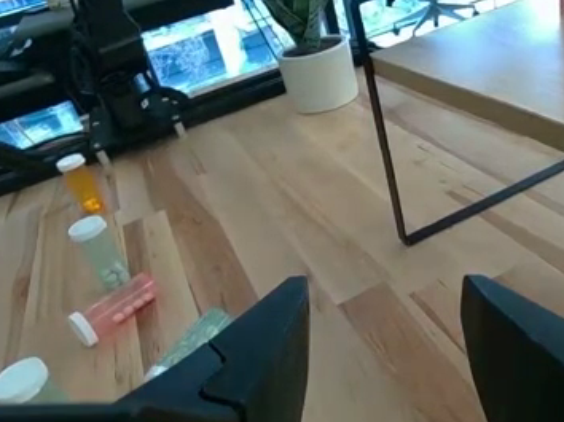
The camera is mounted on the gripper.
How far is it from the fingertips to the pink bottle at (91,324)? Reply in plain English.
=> Estimated at 0.326 metres.
